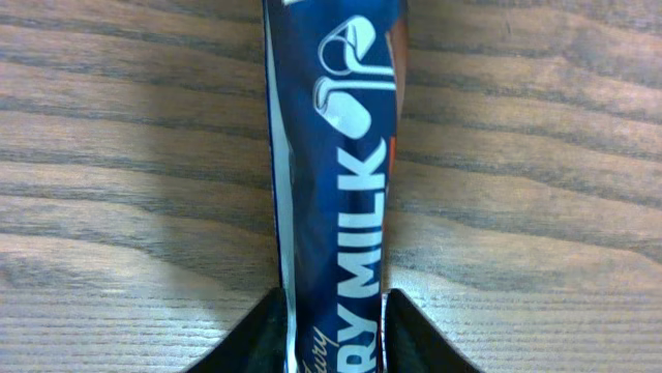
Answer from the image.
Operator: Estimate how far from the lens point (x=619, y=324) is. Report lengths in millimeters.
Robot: Point (x=619, y=324) sits about 113 mm away.
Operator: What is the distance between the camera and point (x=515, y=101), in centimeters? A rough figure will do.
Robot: Approximately 9 cm.
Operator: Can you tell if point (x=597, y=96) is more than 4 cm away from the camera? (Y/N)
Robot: Y
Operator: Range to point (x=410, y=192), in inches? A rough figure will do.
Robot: 4 in.
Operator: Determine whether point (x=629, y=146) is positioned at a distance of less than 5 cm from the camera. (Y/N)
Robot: N
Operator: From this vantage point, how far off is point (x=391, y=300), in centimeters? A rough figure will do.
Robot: It's roughly 8 cm from the lens.
